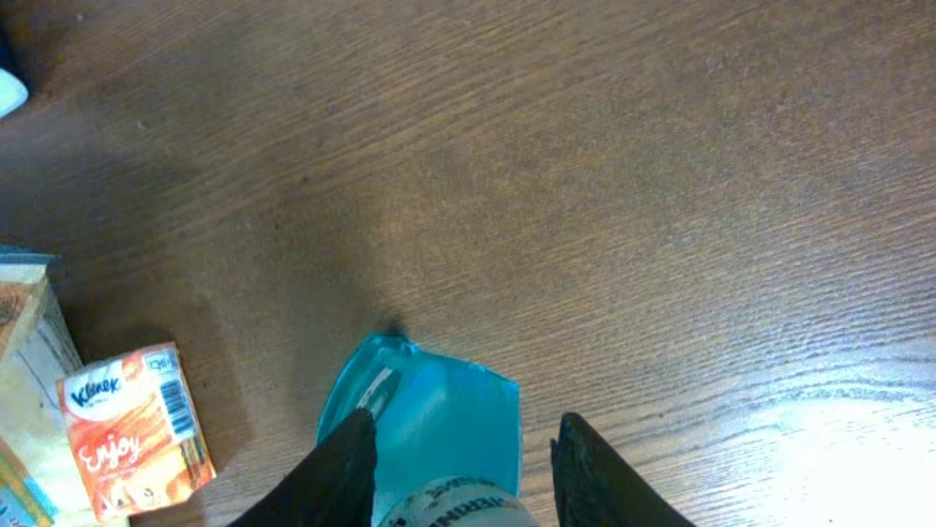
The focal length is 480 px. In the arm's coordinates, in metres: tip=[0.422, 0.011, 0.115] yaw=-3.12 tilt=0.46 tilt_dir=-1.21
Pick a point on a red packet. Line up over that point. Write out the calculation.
Red packet: at (127, 409)
Where the gripper would land: (509, 337)
Gap right in the image ≈ -0.179 m
Gap up in the image ≈ -0.036 m
Image right, in the arm's axes = (cos(yaw), sin(yaw)) = (cos(-3.12), sin(-3.12)) = (-1.000, -0.022)
Image up, in the arm's axes = (-sin(yaw), cos(yaw)) = (0.022, -1.000)
Move = gap right × image right + gap up × image up = -0.179 × (-1.000, -0.022) + (-0.036) × (0.022, -1.000) = (0.178, 0.040) m
Target = tip + move = (0.422, 0.011) + (0.178, 0.040) = (0.600, 0.051) m
Distance to move = √(0.178² + 0.040²) = 0.182 m
Lined up before moving (within 0.02 m)? 0.182 ≥ 0.02, so no
